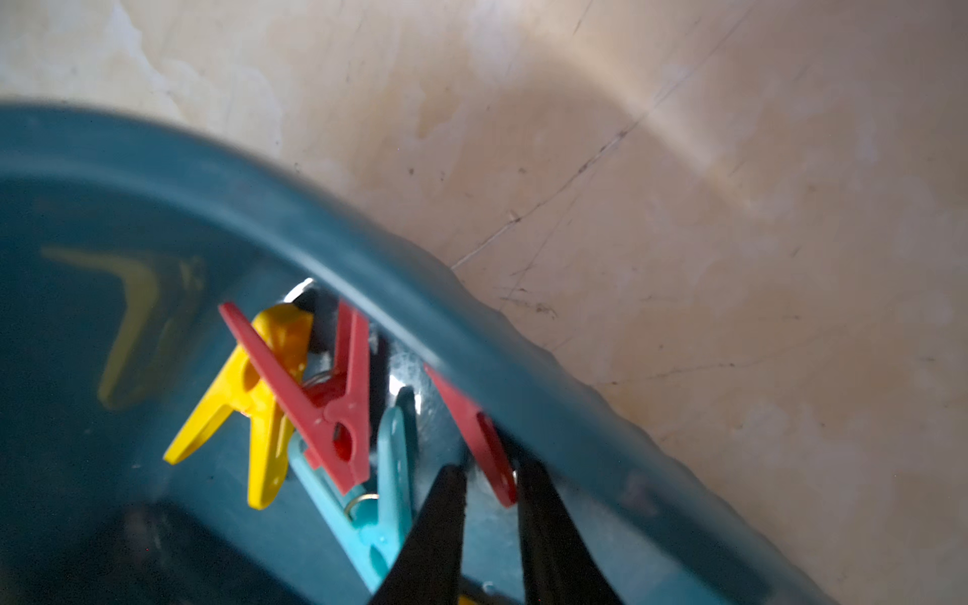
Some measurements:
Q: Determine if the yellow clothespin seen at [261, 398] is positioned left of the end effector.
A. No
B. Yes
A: B.
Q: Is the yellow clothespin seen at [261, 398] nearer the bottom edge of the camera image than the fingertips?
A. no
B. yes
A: A.
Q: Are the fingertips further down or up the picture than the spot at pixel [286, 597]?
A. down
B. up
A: B.
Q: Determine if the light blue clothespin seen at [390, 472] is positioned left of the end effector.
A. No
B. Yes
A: B.
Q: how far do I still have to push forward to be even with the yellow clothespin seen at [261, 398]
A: 0.6 cm.
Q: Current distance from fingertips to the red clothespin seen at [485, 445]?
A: 1.7 cm.
